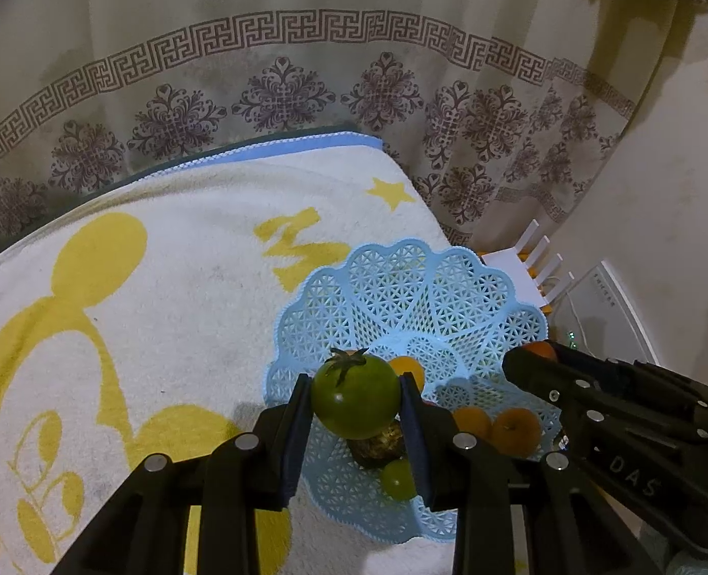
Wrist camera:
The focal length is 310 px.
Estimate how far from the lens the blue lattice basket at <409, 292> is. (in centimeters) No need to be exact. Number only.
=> 26
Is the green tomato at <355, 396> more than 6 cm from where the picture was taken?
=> yes
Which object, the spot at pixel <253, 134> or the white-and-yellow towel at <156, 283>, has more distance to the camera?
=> spot at pixel <253, 134>
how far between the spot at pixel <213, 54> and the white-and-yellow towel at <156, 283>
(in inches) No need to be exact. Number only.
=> 11
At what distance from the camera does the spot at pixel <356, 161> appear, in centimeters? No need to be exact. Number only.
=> 37
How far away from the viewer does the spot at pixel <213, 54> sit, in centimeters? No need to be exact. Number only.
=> 28
